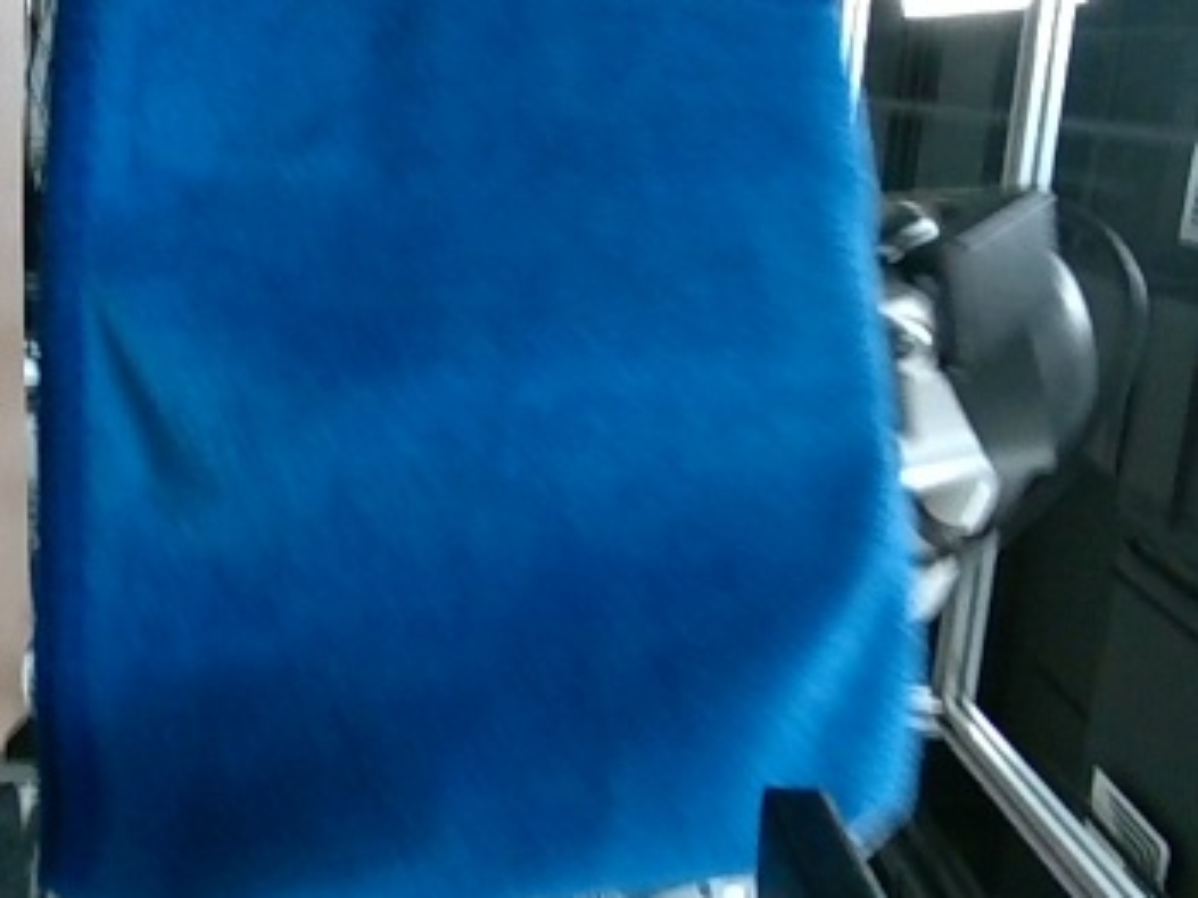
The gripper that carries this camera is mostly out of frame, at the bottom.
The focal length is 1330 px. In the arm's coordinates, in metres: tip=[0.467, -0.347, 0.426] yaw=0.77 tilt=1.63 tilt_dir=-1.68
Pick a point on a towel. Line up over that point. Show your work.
Towel: at (476, 548)
Spot straight below the gripper: (391, 873)
Error right in the picture ≈ 0.030 m
Error up in the picture ≈ -0.031 m (measured in the arm's xy plane; from this camera angle, the point appears above the landing spot)
Picture right, in the arm's axes = (cos(yaw), sin(yaw)) = (cos(0.77), sin(0.77)) = (0.718, 0.696)
Picture up, in the arm's axes = (-sin(yaw), cos(yaw)) = (-0.696, 0.718)
Move = error right × picture right + error up × picture up = 0.030 × (0.718, 0.696) + (-0.031) × (-0.696, 0.718) = (0.043, -0.001) m
Goal = tip + move = (0.467, -0.347) + (0.043, -0.001) = (0.510, -0.348) m
Distance to move = √(0.043² + (-0.001)²) = 0.043 m
Already lined up (within 0.02 m)? 0.043 ≥ 0.02, so no
